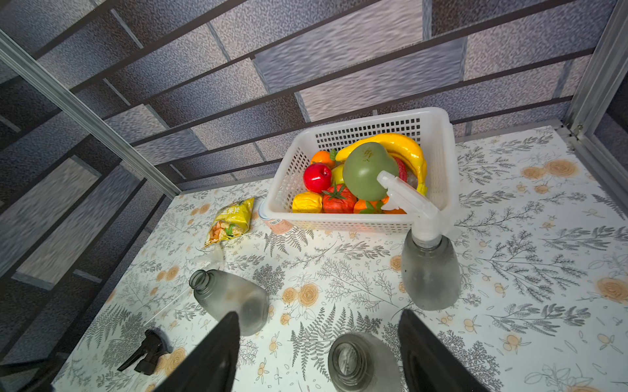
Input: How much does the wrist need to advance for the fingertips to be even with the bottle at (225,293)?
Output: It's 17.9 cm.
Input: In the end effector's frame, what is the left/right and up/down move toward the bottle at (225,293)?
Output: Move 14.4 cm left and 18.8 cm down.
